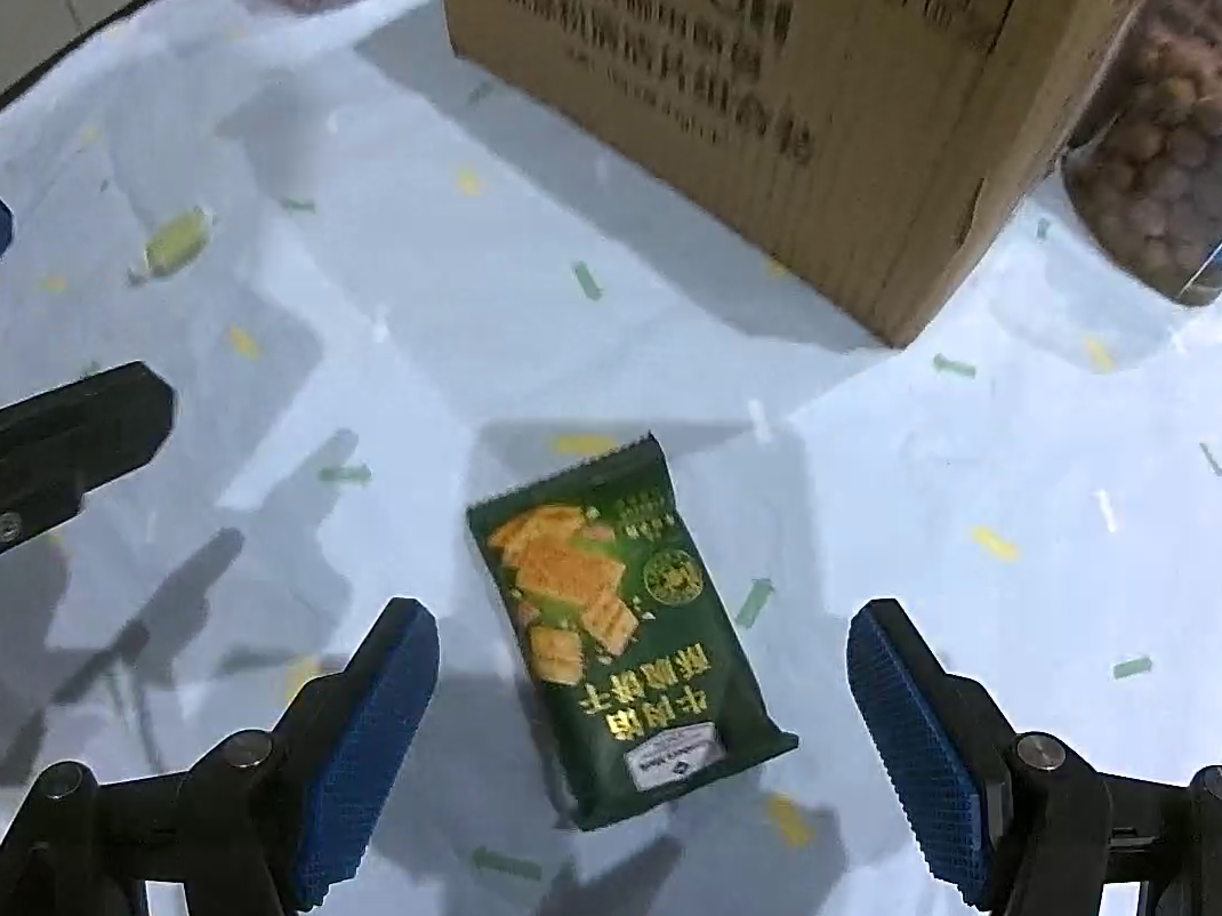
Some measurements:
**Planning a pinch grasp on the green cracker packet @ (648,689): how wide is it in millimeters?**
That'd be about 47 mm.

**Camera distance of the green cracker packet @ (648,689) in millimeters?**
Close to 149 mm.

